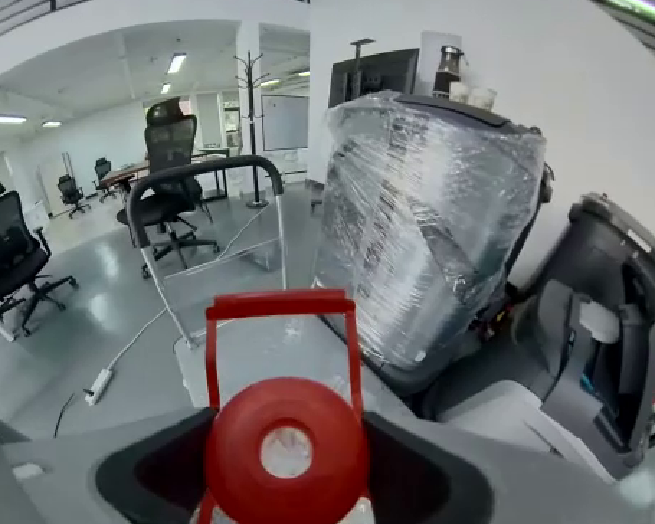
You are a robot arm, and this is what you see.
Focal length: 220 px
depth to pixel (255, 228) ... 213 centimeters
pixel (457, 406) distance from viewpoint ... 59 centimeters
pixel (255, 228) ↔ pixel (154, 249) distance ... 99 centimeters
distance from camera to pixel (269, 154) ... 350 centimeters
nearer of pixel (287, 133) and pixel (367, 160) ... pixel (367, 160)
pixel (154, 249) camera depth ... 161 centimeters
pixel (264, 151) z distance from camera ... 333 centimeters
